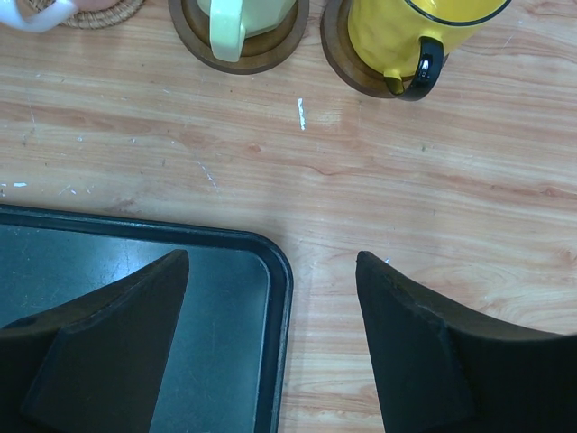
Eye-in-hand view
Prompt: What distance separates the surface at (559, 349) from the camera?
a) 2.2 centimetres
b) 4.3 centimetres
Response: b

Prompt: how far is the surface at (316, 231) from the surface at (426, 173) in real life
a) 19.3 centimetres
b) 10.6 centimetres
c) 35.1 centimetres
d) 63.8 centimetres
Response: b

Prompt: Range to the surface at (64, 128)?
a) 14.7 centimetres
b) 26.2 centimetres
Response: b

Prompt: does the camera sit more than 20 centimetres from the surface at (204, 143)
a) Yes
b) No
Response: a

